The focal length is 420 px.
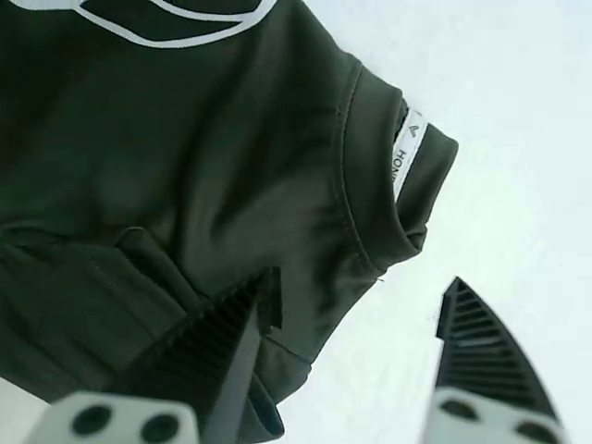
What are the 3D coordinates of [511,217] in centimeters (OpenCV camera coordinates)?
(10.4, -0.2, 21.0)

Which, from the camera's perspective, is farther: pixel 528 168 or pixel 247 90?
pixel 528 168

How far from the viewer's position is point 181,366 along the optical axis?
3.54 inches

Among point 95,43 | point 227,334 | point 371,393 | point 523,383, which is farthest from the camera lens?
point 371,393

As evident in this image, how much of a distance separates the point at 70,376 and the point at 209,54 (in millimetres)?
144

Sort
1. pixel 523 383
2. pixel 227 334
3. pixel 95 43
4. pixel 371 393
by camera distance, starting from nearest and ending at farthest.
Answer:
pixel 523 383 → pixel 227 334 → pixel 95 43 → pixel 371 393

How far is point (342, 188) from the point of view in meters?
0.166

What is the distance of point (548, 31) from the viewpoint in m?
0.205

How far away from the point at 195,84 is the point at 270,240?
70 mm

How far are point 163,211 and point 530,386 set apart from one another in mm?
143

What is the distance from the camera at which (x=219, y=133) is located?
0.172 meters

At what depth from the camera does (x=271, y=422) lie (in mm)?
179

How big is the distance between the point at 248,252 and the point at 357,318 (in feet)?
0.213

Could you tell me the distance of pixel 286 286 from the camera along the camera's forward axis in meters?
0.177

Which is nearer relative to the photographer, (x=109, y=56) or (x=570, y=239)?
(x=109, y=56)

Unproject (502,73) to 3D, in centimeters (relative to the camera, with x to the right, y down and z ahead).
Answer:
(9.6, -7.2, 20.3)

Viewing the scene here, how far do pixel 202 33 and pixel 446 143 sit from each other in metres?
0.107

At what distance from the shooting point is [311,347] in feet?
0.600

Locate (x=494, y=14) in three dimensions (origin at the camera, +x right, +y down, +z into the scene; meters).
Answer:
(0.090, -0.099, 0.199)

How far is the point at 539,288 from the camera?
21.7cm

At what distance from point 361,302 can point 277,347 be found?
4.7 centimetres

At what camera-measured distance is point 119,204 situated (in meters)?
0.170

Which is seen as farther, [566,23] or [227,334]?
[566,23]
